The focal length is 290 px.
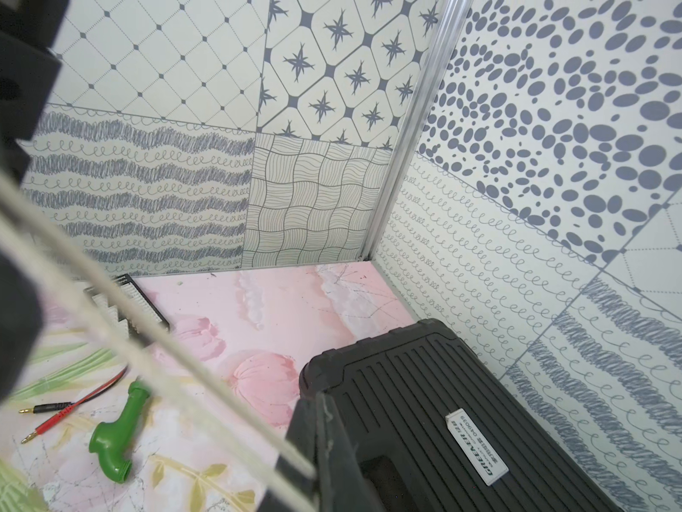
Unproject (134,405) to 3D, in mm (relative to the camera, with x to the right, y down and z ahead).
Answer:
(-250, 168, 324)

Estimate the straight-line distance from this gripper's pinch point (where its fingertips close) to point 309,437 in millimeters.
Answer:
21

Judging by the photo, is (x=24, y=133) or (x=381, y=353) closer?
(x=24, y=133)

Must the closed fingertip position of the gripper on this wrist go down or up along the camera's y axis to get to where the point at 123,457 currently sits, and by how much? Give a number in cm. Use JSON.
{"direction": "down", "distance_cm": 15.4}

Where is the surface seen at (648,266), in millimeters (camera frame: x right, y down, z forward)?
(340, 10, 358)

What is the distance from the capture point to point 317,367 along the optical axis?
0.379 meters

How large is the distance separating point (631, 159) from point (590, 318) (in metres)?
0.182

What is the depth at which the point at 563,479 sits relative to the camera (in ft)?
1.199

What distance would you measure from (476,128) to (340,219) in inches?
12.97

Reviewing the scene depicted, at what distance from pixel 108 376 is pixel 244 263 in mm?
340

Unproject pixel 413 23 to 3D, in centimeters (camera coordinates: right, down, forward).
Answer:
(12.7, -39.0, 52.2)

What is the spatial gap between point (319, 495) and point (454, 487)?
0.334 m

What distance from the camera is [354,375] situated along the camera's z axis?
383 millimetres

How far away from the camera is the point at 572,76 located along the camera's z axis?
1.330 feet

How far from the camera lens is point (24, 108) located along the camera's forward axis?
0.079 meters

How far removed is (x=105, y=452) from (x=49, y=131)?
40.8 centimetres

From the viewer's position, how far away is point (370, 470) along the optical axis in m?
0.336

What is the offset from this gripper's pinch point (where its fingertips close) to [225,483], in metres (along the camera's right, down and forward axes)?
(-0.123, 0.192, 0.222)

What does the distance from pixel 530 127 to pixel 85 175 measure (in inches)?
27.16

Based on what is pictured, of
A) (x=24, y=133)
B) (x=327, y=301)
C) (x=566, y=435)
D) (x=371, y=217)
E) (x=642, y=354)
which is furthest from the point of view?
(x=371, y=217)

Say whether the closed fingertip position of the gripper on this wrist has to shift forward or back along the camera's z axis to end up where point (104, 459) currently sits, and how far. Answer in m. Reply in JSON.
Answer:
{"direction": "forward", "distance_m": 0.186}

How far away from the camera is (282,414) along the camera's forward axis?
39.3 centimetres

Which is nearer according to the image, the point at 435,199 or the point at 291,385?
the point at 291,385

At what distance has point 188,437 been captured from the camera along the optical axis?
33.8 centimetres

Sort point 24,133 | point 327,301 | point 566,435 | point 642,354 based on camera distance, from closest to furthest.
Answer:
point 24,133 → point 642,354 → point 566,435 → point 327,301

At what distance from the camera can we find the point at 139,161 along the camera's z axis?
43.9cm

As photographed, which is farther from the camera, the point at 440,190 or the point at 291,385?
the point at 440,190
